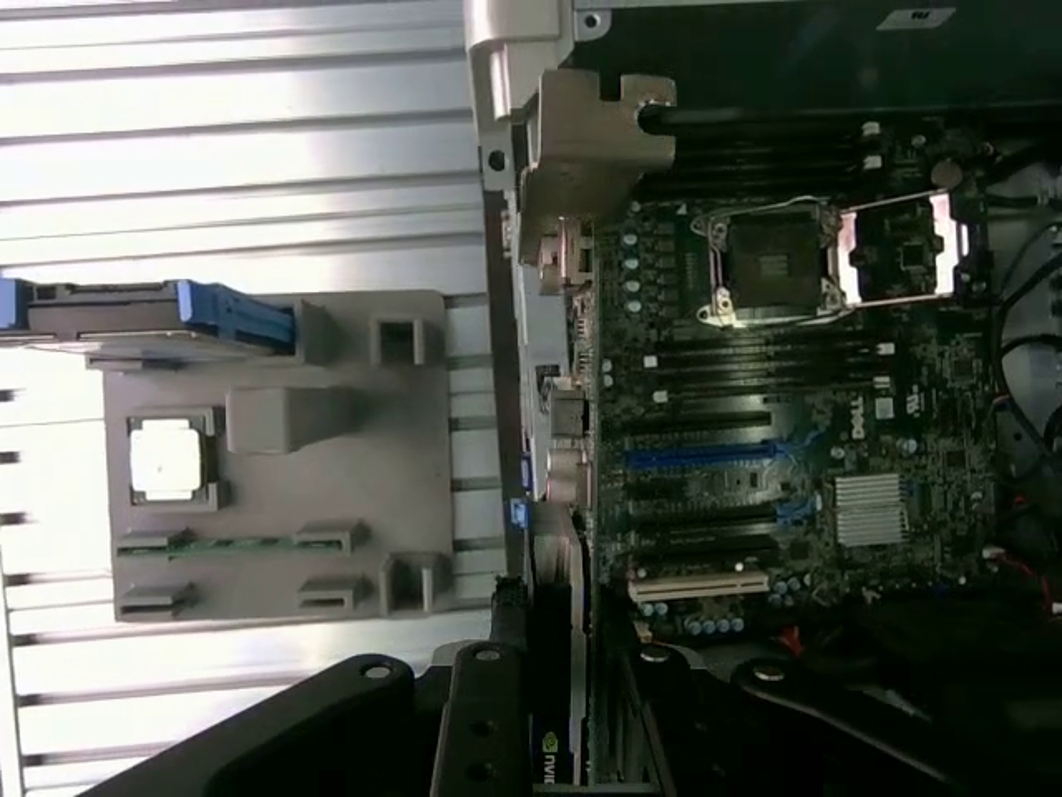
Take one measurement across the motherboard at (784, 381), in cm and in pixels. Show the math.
Physical size ~ 26.2 cm
Edges: (773, 204), (799, 617)
Apparent size = sqrt((799 - 773)**2 + (617 - 204)**2) = 414 px
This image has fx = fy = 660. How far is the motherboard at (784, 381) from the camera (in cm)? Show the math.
Depth = focal length * physical size / apparent size = 660 * 26.2 / 414 = 41.8 cm
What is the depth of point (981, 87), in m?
0.383
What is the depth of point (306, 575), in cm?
42.4
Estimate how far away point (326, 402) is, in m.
0.382
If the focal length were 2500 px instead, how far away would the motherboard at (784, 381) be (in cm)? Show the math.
Depth = focal length * physical size / apparent size = 2500 * 26.2 / 414 = 158.2 cm
